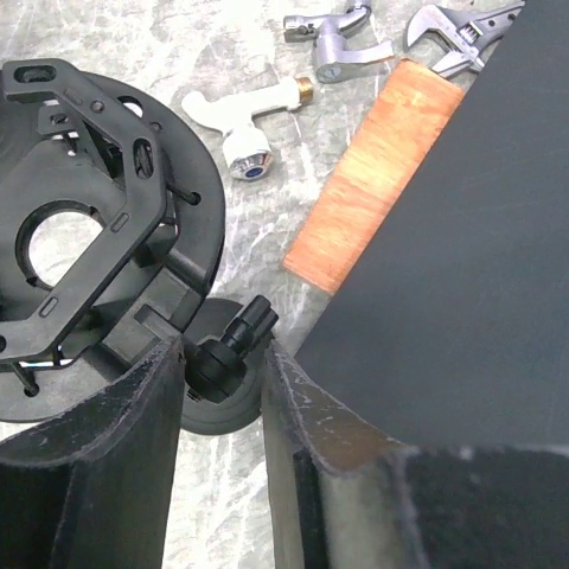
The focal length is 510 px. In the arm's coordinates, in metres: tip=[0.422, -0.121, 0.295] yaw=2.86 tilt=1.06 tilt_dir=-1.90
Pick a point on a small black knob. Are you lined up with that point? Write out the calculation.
Small black knob: at (225, 352)
Where the gripper would land if lowered vertically: (222, 348)
Gap right in the picture ≈ 0.000 m
Gap up in the picture ≈ -0.001 m
Picture right, in the arm's axes = (cos(yaw), sin(yaw)) = (cos(2.86), sin(2.86)) = (-0.961, 0.278)
Picture up, in the arm's axes = (-sin(yaw), cos(yaw)) = (-0.278, -0.961)
Move = gap right × picture right + gap up × picture up = 0.000 × (-0.961, 0.278) + (-0.001) × (-0.278, -0.961) = (0.000, 0.001) m
New position = tip + move = (0.422, -0.121) + (0.000, 0.001) = (0.422, -0.120) m
Length of the move = √(0.000² + 0.001²) = 0.001 m
Lined up (within 0.02 m)? 0.001 < 0.02, so yes
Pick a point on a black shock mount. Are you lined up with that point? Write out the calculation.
Black shock mount: at (27, 238)
Where the gripper would land if lowered vertically: (222, 348)
Gap right in the picture ≈ -0.068 m
Gap up in the picture ≈ 0.039 m
Picture right, in the arm's axes = (cos(yaw), sin(yaw)) = (cos(2.86), sin(2.86)) = (-0.961, 0.278)
Picture up, in the arm's axes = (-sin(yaw), cos(yaw)) = (-0.278, -0.961)
Move = gap right × picture right + gap up × picture up = -0.068 × (-0.961, 0.278) + 0.039 × (-0.278, -0.961) = (0.055, -0.056) m
New position = tip + move = (0.422, -0.121) + (0.055, -0.056) = (0.477, -0.177) m
Length of the move = √(0.055² + (-0.056)²) = 0.078 m
Lined up (within 0.02 m)? 0.078 ≥ 0.02, so no
